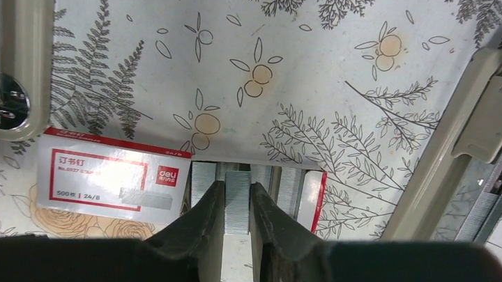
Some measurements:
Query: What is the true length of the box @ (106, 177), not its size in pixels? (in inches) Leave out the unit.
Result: 2.7
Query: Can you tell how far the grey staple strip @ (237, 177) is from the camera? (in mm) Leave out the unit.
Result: 148
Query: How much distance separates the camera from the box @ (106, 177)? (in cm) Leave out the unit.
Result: 14.7
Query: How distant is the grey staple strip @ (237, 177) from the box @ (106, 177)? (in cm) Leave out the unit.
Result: 6.4
